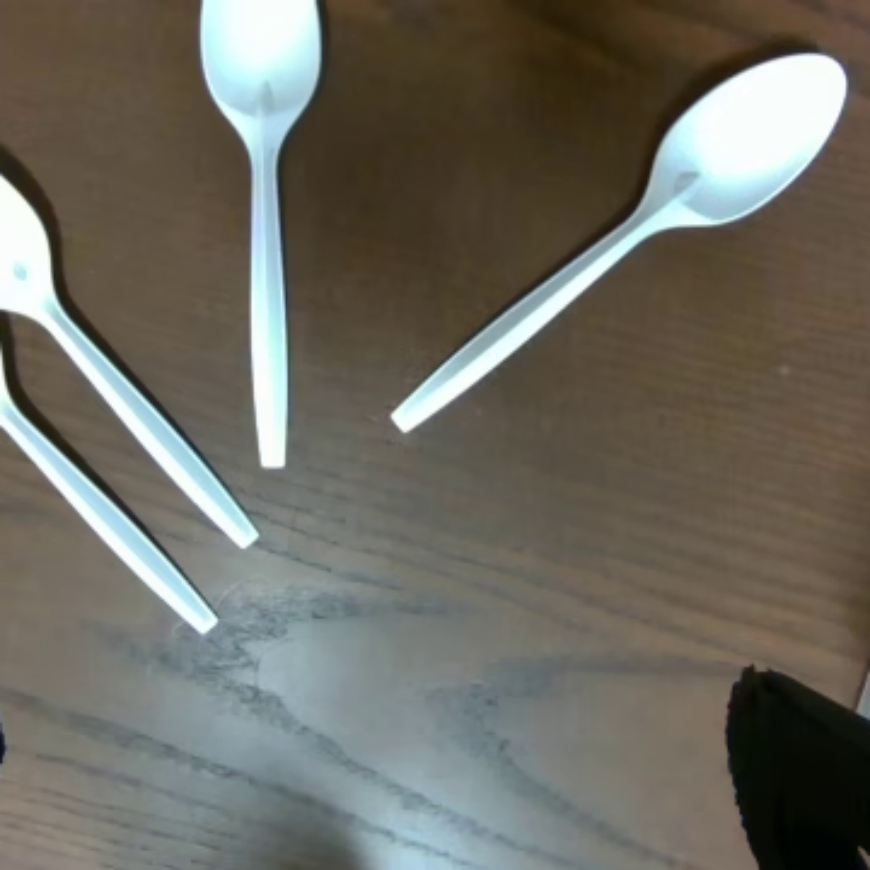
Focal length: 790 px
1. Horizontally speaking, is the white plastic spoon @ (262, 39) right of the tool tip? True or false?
false
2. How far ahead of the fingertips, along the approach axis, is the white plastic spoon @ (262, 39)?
~20.0 centimeters
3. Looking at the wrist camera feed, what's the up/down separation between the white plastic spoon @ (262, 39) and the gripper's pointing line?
up: 7.6 centimeters
